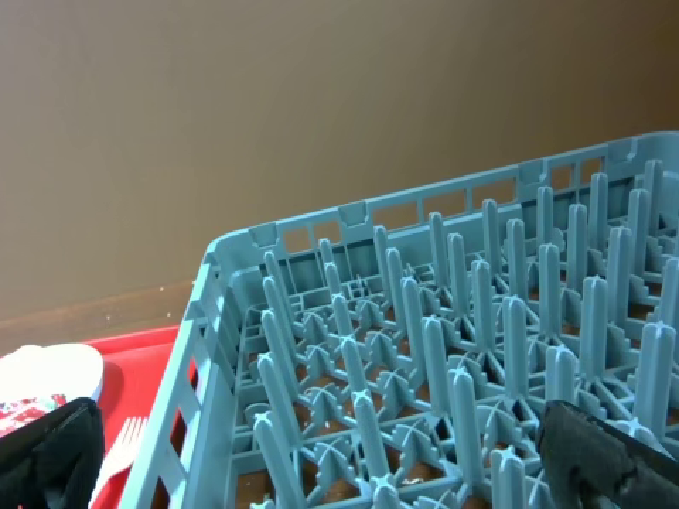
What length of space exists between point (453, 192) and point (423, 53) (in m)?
0.179

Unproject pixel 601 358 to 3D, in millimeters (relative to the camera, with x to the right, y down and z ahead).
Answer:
(178, 71, 318)

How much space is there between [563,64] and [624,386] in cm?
41.4

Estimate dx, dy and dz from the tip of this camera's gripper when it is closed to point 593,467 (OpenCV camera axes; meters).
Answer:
(0.047, 0.001, -0.016)

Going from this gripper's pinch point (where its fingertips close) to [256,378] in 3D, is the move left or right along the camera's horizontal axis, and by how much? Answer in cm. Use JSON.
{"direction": "left", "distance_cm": 6.6}

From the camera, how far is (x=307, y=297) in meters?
0.490

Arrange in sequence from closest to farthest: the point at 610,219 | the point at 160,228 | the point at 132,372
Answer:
the point at 132,372 → the point at 610,219 → the point at 160,228

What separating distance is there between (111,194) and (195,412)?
0.398 metres

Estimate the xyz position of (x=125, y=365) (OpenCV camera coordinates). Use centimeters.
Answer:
(-22.2, 11.5, 46.5)

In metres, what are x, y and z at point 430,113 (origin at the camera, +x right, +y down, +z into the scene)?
(0.112, -0.174, 0.572)

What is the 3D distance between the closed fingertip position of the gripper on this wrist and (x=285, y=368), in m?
0.271

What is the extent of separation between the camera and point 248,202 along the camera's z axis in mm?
599

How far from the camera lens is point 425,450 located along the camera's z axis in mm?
291

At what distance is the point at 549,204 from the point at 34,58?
1.924 ft

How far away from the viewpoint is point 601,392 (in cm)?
31.0

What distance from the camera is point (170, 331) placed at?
0.487m

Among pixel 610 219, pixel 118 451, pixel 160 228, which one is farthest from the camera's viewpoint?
pixel 160 228

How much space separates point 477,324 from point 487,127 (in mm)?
320

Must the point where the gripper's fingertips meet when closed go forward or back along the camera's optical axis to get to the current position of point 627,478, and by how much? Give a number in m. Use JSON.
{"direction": "back", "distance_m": 0.024}

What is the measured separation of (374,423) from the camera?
0.803ft

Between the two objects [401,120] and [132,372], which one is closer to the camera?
[132,372]

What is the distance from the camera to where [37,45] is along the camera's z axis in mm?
507

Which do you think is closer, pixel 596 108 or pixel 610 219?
pixel 610 219

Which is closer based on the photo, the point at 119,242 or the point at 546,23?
the point at 546,23

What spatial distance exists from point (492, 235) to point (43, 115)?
53.7cm

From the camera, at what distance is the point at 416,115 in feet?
1.875

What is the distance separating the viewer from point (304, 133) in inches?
22.43
